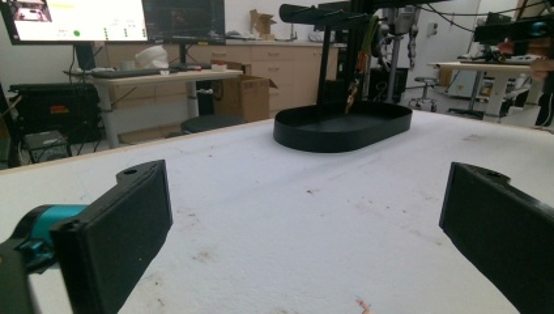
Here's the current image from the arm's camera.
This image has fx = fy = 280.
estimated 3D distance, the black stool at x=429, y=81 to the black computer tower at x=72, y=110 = 411.3 centimetres
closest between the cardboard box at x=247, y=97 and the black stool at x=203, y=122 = the black stool
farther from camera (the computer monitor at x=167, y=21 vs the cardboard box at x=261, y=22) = the cardboard box
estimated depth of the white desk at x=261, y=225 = 23.1 centimetres
